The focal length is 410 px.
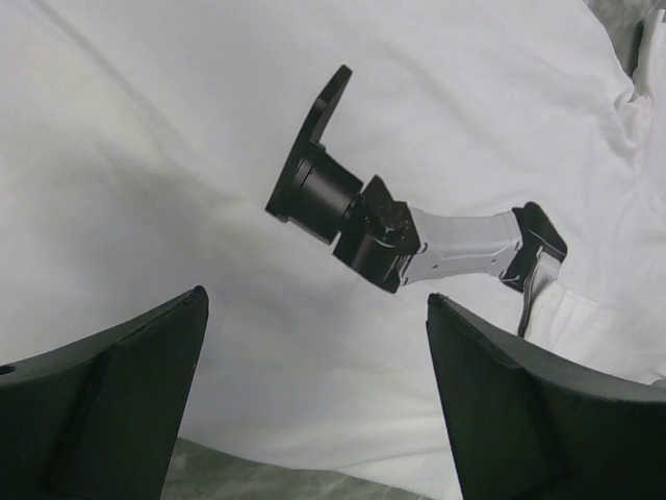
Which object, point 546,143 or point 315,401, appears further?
point 546,143

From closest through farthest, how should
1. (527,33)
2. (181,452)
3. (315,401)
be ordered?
1. (181,452)
2. (315,401)
3. (527,33)

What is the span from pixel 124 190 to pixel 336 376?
0.481 ft

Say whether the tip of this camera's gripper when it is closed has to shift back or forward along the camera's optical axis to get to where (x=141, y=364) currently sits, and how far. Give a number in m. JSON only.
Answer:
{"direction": "back", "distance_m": 0.049}

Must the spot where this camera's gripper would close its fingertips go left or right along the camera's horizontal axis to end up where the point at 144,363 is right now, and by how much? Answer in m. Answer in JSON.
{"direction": "left", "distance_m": 0.041}

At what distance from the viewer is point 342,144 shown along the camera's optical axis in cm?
20.9

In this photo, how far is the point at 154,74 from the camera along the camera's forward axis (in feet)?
0.534

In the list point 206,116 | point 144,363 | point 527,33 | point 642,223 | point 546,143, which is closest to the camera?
point 144,363

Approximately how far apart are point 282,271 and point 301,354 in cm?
4.8

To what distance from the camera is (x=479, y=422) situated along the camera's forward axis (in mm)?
96

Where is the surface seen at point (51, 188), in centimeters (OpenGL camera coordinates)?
(-10.5, 2.4, -15.1)

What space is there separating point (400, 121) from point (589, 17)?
0.589 ft

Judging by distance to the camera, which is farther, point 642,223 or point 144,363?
point 642,223

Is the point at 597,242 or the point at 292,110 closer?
the point at 292,110

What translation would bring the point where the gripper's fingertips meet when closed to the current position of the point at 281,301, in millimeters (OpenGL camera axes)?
(-20, -7, -59)

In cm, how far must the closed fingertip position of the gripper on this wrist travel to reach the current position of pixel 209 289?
6.4

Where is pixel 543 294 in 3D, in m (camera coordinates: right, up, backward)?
(0.165, -0.032, -0.314)

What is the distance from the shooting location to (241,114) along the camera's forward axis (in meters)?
0.182

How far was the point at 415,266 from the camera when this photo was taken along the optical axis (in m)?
0.247

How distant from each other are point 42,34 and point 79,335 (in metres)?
0.114

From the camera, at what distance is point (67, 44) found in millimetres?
148

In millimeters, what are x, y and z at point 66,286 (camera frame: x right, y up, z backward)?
(-105, -14, -159)

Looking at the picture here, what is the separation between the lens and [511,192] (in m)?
0.276

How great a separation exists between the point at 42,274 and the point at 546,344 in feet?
1.117

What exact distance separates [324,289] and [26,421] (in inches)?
6.38

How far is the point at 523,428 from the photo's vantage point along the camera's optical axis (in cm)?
7.4

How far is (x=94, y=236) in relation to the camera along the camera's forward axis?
0.160 metres
